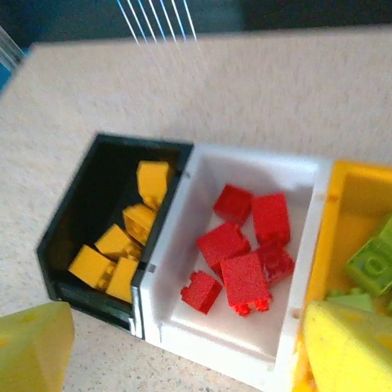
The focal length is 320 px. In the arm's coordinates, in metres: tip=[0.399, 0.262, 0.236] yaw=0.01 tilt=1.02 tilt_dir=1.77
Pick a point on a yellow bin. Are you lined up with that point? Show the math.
Yellow bin: at (361, 196)
Spot straight below the gripper: (256, 360)
Error right in the image ≈ 0.101 m
Error up in the image ≈ 0.117 m
Image right, in the arm's axes = (cos(yaw), sin(yaw)) = (cos(0.01), sin(0.01)) = (1.000, 0.010)
Image up, in the arm's axes = (-sin(yaw), cos(yaw)) = (-0.010, 1.000)
Move = error right · image right + error up · image up = 0.101 · (1.000, 0.010) + 0.117 · (-0.010, 1.000) = (0.100, 0.118) m
Goal = tip + move = (0.399, 0.262) + (0.100, 0.118) = (0.499, 0.380) m
Length of the move = √(0.100² + 0.118²) = 0.155 m
Lined up (within 0.02 m)? 0.155 ≥ 0.02, so no
